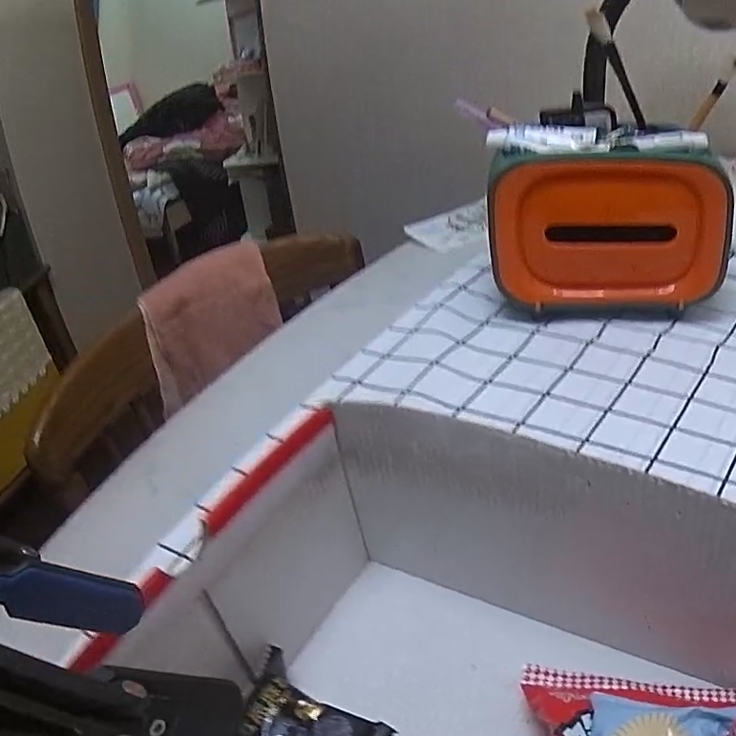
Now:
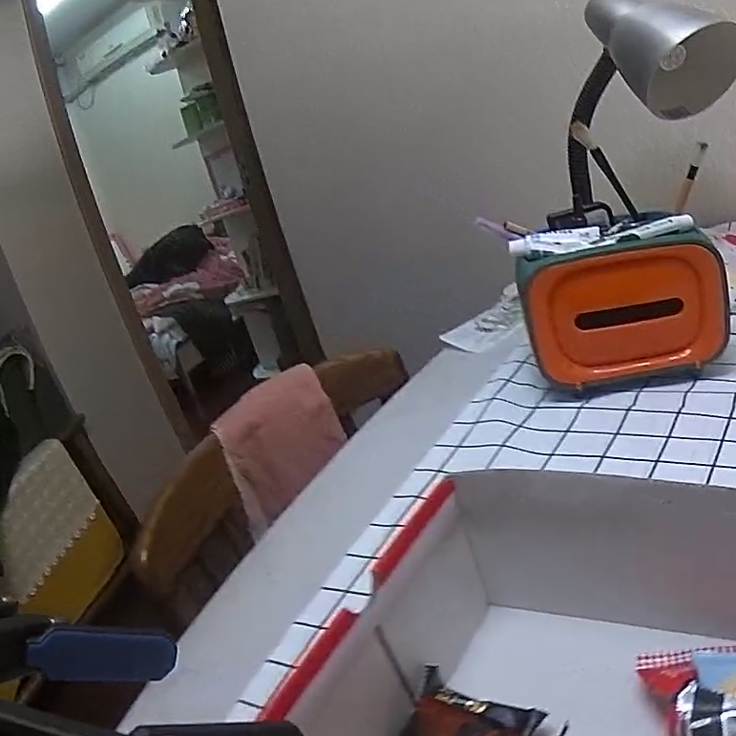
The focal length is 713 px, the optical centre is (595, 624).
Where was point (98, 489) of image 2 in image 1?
[53, 344]
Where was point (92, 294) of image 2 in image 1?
[80, 143]
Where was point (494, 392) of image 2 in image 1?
[444, 299]
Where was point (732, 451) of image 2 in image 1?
[699, 414]
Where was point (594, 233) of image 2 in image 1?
[589, 136]
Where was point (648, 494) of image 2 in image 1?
[569, 473]
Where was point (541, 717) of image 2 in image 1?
[388, 733]
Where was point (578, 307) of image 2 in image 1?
[551, 217]
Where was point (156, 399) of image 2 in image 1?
[129, 256]
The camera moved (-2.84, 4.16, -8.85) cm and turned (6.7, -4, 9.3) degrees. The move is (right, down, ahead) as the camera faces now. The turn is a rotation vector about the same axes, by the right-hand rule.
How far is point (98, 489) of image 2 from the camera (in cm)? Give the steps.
Match in image 1: (53, 344)
Lens distortion: too large to triangulate
Estimated depth ≈ 163.9 cm
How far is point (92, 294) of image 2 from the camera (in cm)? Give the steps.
Match in image 1: (80, 143)
Lens distortion: too large to triangulate
Estimated depth ≈ 154.9 cm
